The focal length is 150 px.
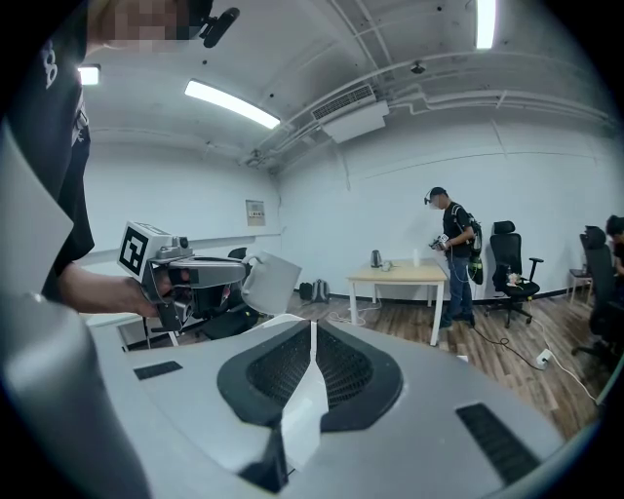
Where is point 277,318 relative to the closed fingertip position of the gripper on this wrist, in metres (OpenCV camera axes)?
(-0.104, 0.163, 0.318)

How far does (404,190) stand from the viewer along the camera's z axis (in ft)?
6.462

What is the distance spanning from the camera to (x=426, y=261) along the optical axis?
168.1 cm

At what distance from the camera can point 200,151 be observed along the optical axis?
2022 millimetres

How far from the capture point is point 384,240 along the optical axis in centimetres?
224.1

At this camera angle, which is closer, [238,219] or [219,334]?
[219,334]

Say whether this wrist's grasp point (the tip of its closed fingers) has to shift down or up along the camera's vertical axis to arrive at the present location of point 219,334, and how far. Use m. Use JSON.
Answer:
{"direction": "down", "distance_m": 0.774}

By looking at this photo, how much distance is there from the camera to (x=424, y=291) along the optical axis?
1.918 m

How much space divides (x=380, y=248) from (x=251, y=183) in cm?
289.7

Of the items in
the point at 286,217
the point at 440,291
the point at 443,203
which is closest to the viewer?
the point at 440,291

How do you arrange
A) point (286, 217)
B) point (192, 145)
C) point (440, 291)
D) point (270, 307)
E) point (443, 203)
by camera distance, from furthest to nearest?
point (286, 217) → point (192, 145) → point (443, 203) → point (440, 291) → point (270, 307)

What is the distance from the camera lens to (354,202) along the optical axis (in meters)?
2.462

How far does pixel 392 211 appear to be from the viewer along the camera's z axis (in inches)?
83.52

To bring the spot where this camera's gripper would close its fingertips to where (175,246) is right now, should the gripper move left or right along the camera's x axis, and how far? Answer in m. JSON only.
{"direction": "left", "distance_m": 0.208}

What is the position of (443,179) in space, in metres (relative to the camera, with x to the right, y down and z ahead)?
(1.874, -0.996, 1.605)

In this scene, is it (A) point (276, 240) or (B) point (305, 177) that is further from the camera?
(A) point (276, 240)

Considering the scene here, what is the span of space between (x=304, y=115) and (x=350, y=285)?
2.781 metres

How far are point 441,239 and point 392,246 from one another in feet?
3.028

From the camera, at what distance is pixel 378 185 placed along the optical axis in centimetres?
218.8

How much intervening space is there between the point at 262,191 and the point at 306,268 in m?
2.020

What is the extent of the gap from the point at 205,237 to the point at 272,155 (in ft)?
6.858

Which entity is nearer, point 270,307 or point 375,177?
point 270,307

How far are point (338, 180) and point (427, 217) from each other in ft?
5.350

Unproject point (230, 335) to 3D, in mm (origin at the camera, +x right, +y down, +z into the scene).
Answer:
(-773, 815, 1154)

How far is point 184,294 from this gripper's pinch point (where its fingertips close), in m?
0.193

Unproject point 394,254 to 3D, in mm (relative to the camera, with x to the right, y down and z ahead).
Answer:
(1286, 99, 2170)

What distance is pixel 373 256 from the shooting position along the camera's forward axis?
1850 millimetres
